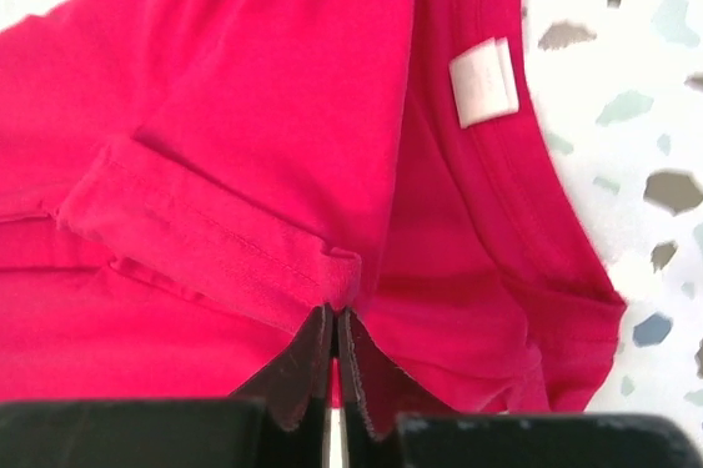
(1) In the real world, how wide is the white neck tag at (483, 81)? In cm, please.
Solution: 2.5
